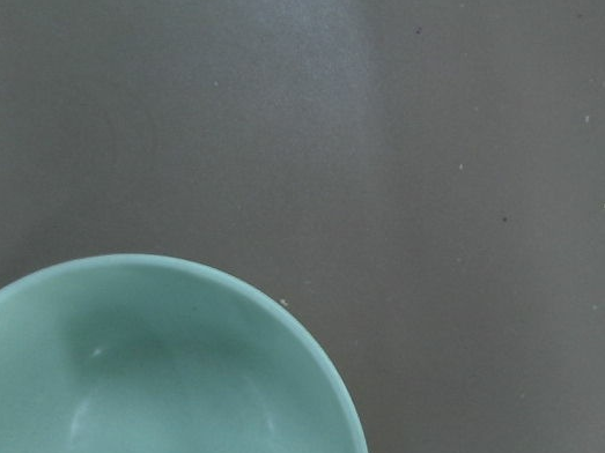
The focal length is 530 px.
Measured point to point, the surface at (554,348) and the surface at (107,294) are 0.163 metres apart.
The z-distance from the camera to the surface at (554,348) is 0.202 metres.
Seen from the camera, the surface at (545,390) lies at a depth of 0.200 metres.
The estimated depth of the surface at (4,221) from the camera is 0.208 metres.
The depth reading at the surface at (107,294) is 0.164 metres.
